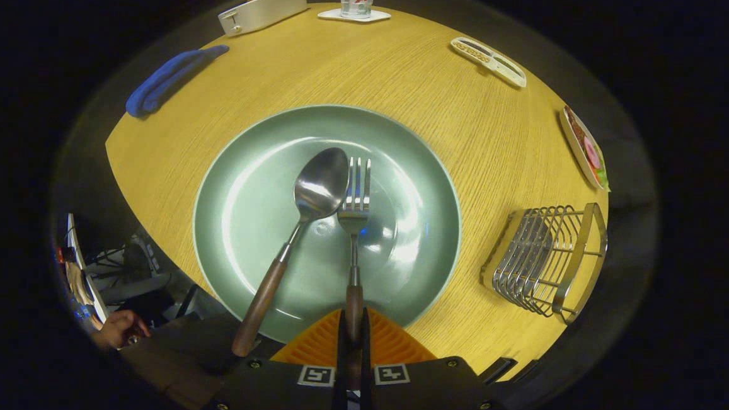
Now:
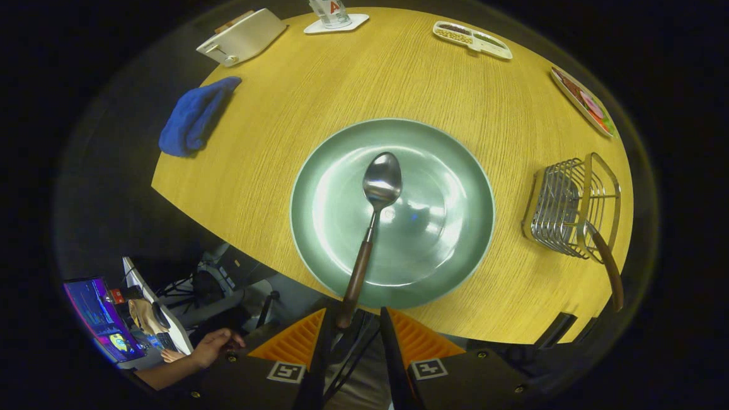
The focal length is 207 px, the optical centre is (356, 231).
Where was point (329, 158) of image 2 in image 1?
[267, 142]
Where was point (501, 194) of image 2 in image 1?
[467, 231]
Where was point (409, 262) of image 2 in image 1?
[333, 294]
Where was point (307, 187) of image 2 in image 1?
[227, 174]
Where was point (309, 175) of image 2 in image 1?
[233, 158]
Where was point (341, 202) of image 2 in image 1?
[262, 202]
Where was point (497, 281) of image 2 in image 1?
[438, 327]
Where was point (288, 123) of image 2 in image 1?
[243, 96]
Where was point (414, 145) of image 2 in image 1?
[379, 147]
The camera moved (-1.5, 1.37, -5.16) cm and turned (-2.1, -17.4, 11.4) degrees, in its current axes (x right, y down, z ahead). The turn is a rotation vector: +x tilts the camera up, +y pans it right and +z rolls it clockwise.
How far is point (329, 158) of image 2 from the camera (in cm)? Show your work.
Match in image 1: (267, 142)
Lens distortion: too large to triangulate
Depth by eye: about 20.7 cm
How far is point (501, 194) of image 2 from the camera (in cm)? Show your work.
Match in image 1: (467, 231)
Lens distortion: too large to triangulate
Depth by eye: about 18.7 cm
